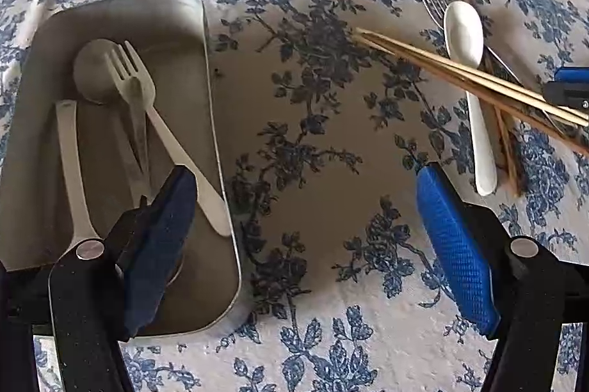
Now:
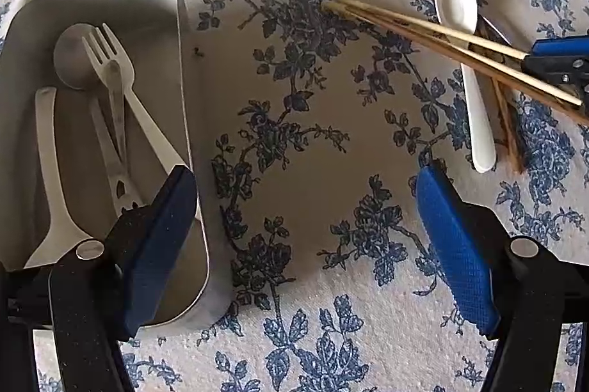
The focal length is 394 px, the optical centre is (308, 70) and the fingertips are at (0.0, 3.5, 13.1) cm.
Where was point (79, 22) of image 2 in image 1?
[100, 37]
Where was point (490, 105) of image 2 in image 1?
[493, 132]
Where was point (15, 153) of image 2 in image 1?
[36, 165]
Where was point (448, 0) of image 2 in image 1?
[457, 31]
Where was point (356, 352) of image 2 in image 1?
[366, 358]
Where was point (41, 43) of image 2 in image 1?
[62, 56]
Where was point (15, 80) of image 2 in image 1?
[36, 92]
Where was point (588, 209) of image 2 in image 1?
[581, 230]
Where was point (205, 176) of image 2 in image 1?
[229, 194]
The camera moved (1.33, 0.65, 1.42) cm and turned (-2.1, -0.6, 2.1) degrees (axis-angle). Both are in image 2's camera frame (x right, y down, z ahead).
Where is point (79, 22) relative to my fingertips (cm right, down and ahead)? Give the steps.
Match in image 1: (100, 37)
Lens distortion: too large to triangulate
Estimated depth ~ 24.4 cm
Right of the camera ~ -16.2 cm
Down from the camera ~ -3.4 cm
From the fingertips = (right, down, depth) - fingertips = (-16.2, -3.4, 24.4) - (0.0, 3.5, 13.1) = (-16.2, -6.9, 11.3) cm
If I closed now, would that point be between the fingertips? no
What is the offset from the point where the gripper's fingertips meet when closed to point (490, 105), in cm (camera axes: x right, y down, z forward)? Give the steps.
Match in image 1: (493, 132)
Lens distortion: too large to triangulate
Estimated depth ~ 22.9 cm
Right of the camera ~ 11.5 cm
Down from the camera ~ 2.2 cm
From the fingertips = (right, down, depth) - fingertips = (11.5, 2.2, 22.9) - (0.0, 3.5, 13.1) = (11.5, -1.3, 9.8) cm
If I closed now, would that point be between the fingertips? no
